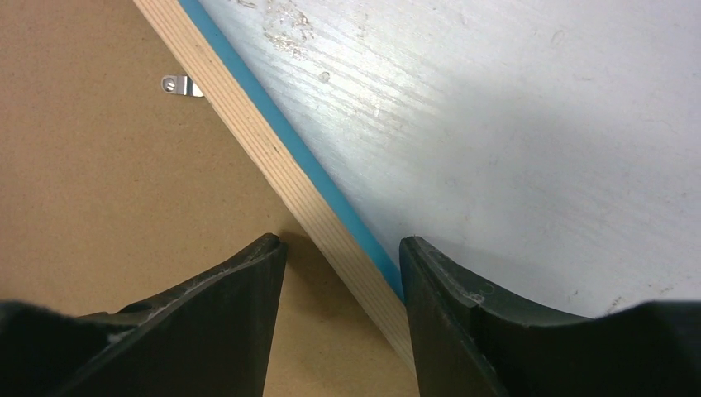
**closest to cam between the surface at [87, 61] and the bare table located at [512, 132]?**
The bare table located at [512, 132].

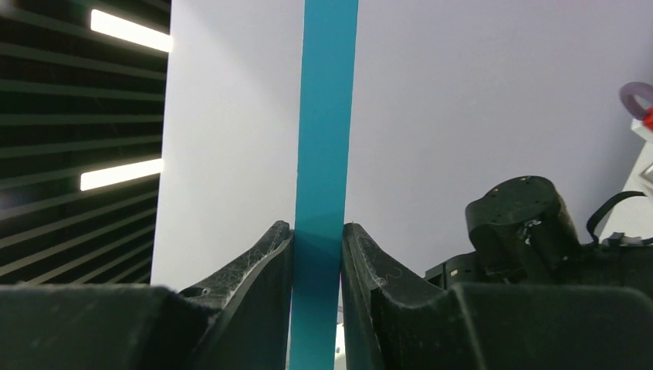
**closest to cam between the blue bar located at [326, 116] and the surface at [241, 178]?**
The blue bar located at [326, 116].

